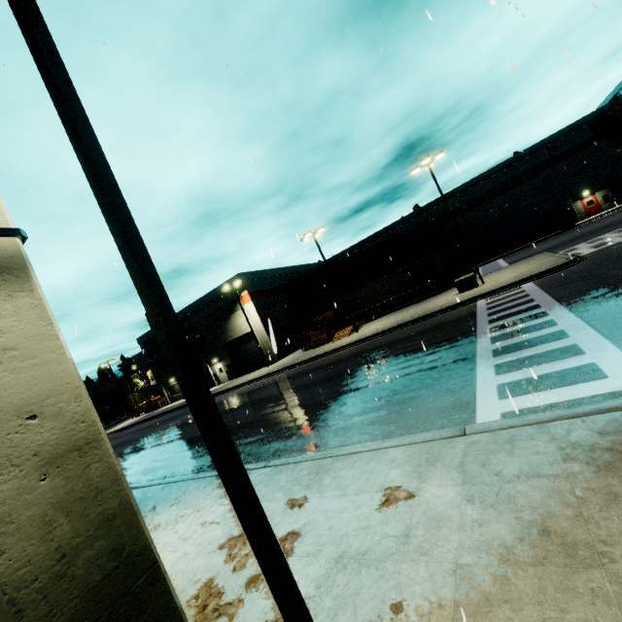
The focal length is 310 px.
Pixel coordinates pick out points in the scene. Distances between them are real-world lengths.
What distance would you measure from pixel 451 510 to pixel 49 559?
4.20 meters

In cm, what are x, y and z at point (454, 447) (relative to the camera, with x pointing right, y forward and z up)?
(244, 529, -232)

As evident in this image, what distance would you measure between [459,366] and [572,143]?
142ft

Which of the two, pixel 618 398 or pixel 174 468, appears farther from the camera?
pixel 174 468

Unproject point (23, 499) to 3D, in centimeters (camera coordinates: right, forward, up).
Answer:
(-216, 234, -142)

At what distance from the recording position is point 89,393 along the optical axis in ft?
241

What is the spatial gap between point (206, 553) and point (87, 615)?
12.0 feet

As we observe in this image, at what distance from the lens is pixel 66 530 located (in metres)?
2.46

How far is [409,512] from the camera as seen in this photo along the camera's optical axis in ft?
14.1

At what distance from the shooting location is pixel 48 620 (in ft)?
7.28

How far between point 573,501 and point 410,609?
211cm

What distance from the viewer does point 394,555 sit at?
3.75 metres

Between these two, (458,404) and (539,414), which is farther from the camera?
(458,404)

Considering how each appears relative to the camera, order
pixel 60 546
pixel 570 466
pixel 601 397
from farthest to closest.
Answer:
pixel 601 397
pixel 570 466
pixel 60 546

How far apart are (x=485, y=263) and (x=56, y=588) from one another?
46.7m

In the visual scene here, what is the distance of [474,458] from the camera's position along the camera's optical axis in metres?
4.80

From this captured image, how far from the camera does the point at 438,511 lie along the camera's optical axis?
161 inches

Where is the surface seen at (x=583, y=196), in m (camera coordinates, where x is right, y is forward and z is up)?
(32.43, 37.00, 13.59)

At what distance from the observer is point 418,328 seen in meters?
18.8

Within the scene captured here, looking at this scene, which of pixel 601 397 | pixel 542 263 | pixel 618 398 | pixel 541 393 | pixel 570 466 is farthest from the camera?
pixel 542 263

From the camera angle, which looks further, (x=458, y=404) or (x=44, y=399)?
(x=458, y=404)

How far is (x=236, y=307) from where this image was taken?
3669 cm

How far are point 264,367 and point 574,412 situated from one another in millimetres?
31634
